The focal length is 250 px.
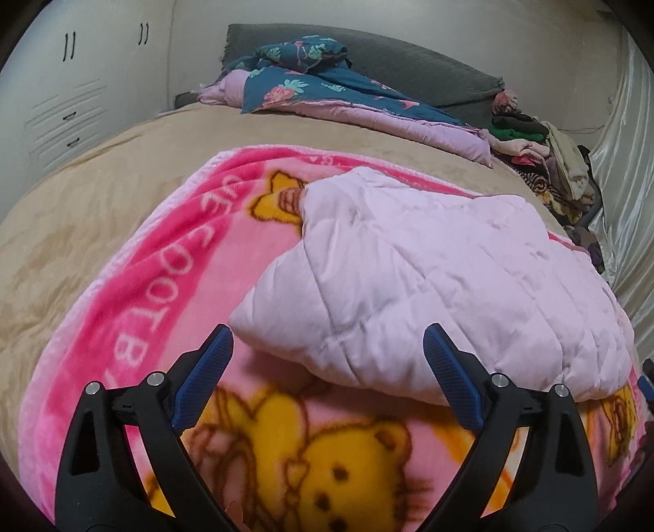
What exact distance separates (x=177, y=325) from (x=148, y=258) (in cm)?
9.8

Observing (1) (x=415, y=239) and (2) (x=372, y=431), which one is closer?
(2) (x=372, y=431)

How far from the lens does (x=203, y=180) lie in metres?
0.39

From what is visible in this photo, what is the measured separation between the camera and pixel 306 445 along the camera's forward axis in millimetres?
134

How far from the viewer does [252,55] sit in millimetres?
1045

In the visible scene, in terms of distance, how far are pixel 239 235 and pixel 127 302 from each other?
0.16m

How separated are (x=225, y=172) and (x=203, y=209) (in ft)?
0.39

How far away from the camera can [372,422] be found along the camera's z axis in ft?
0.49

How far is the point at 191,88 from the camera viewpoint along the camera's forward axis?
5.619ft

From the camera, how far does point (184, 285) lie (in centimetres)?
23.0

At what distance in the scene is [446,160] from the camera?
856mm

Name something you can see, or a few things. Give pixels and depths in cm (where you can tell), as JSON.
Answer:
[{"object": "tan bedsheet", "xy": [102, 187]}, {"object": "pale pink quilted garment", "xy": [428, 278], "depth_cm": 15.7}, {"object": "grey headboard", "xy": [409, 58], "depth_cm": 131.5}]

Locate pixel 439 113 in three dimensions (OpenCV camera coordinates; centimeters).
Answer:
(56.7, -73.7, 102.2)

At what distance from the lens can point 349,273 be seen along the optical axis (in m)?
0.15

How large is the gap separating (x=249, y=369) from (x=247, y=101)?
120.1 cm

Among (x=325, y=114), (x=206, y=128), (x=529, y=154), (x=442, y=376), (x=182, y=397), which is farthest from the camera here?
(x=529, y=154)

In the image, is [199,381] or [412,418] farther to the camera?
[412,418]

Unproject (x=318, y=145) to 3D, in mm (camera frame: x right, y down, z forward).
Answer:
(-25, -333, 684)
